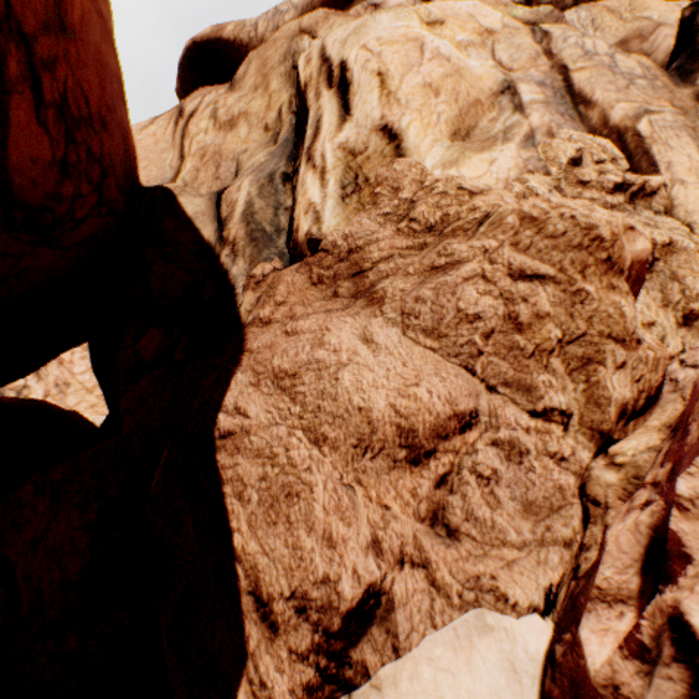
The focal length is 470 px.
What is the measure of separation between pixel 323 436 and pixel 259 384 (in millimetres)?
920

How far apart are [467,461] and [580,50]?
7.04 metres

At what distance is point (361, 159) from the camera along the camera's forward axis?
5637 mm

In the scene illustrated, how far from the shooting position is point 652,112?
6332 mm

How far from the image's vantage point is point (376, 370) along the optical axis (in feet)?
12.8

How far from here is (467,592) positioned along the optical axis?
3.45 metres

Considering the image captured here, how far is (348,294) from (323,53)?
13.3 ft

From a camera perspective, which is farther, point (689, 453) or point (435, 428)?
point (435, 428)

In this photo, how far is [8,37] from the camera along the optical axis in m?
4.21

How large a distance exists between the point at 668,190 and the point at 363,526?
5077mm

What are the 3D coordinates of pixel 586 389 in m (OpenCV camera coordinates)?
(1.79, 0.30, 3.79)

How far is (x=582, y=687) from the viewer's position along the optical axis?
2.41 m

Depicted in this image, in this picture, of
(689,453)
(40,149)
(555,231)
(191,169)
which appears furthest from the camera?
(191,169)

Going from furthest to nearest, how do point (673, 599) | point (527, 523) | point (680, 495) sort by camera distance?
point (527, 523) > point (680, 495) > point (673, 599)

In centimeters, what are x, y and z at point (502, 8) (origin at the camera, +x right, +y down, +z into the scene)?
(404, -913, 1261)

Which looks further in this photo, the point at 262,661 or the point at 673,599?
the point at 262,661

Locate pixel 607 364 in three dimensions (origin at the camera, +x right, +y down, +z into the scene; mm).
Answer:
(1927, 107, 3755)

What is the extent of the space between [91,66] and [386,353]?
5165 mm

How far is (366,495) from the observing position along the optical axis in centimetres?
357

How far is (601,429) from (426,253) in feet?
6.80

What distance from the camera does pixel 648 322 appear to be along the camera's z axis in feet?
15.5

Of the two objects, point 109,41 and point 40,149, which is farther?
point 109,41

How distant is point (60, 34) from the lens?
4.78m
